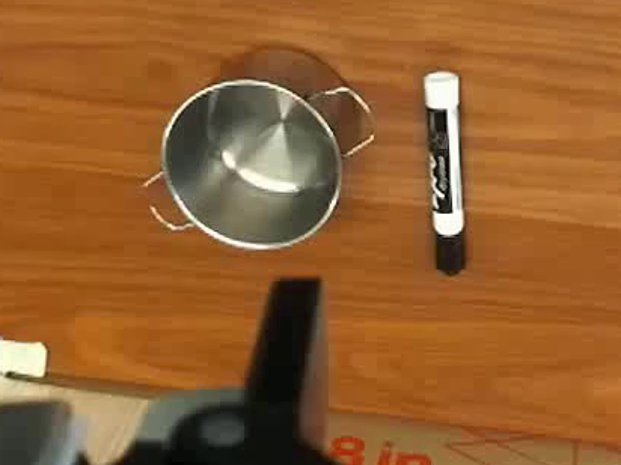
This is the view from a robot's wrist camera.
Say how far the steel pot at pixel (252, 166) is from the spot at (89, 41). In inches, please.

4.6in

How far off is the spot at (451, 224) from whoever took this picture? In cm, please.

61.8cm

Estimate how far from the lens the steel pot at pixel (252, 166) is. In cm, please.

65.0cm

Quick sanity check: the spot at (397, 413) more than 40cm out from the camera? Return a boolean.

true

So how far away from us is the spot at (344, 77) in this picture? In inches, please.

24.2in

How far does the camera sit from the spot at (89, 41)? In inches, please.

25.4in

